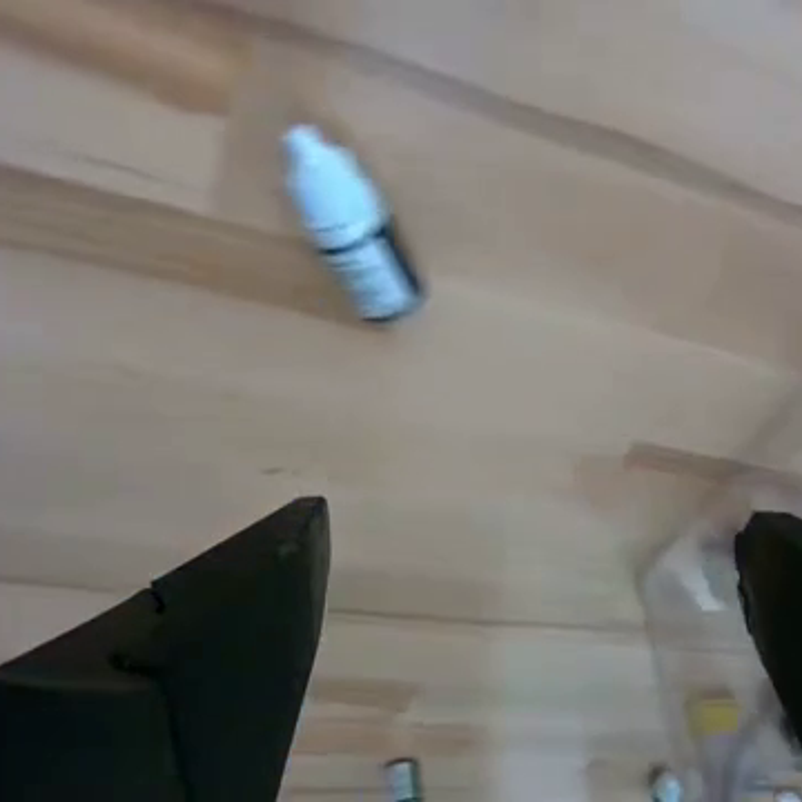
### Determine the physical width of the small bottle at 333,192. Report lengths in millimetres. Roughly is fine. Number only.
19

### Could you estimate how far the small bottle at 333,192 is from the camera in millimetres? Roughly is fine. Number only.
159

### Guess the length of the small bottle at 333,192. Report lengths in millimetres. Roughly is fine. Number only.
48

